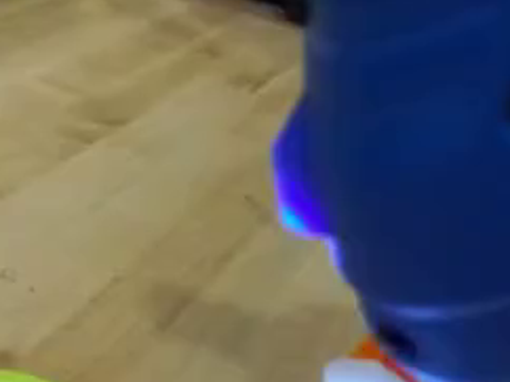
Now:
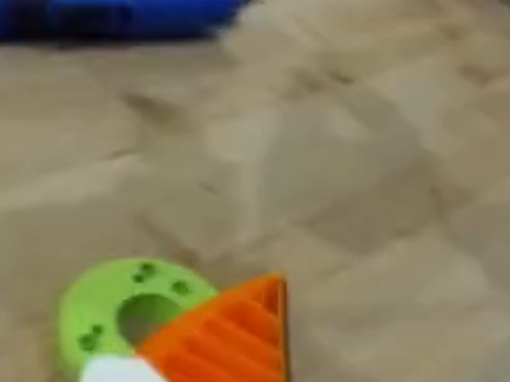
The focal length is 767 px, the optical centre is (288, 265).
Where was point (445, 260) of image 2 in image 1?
[288, 261]
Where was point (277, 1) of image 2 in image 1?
[19, 68]
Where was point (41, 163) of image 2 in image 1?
out of view
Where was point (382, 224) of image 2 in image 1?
[209, 249]
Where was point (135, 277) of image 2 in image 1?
out of view
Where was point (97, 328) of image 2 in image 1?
out of view
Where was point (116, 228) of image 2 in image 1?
out of view
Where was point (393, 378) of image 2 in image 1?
out of view
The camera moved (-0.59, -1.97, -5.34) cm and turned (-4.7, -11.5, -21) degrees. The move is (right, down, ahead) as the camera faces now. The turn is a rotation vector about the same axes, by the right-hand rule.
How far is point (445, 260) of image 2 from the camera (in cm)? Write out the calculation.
In image 1: (288, 261)
Lens distortion: small
Without the rotation = (288, 261) rotated by (4.7, 11.5, 21) degrees = (454, 227)
Parallax in y = 227 − 260 = -33 px
Pixels from centre = 227 − 265 = -38 px
Depth = (focal length × move down − pixels from centre × move ahead) / parallax = (767 × (-1.97) − (-38) × (-5.34)) / (-33) = (-1510.99 − 202.92) / (-33) = -1713.91 / (-33) = 51.9 cm
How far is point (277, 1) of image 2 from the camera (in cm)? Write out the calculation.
In image 1: (19, 68)
Lens distortion: small
Without the rotation = (19, 68) rotated by (4.7, 11.5, 21) degrees = (271, -46)
Parallax in y = -46 − 1 = -47 px
Pixels from centre = -46 − 265 = -311 px
Depth = (focal length × move down − pixels from centre × move ahead) / parallax = (767 × (-1.97) − (-311) × (-5.34)) / (-47) = (-1510.99 − 1660.74) / (-47) = -3171.73 / (-47) = 67.5 cm
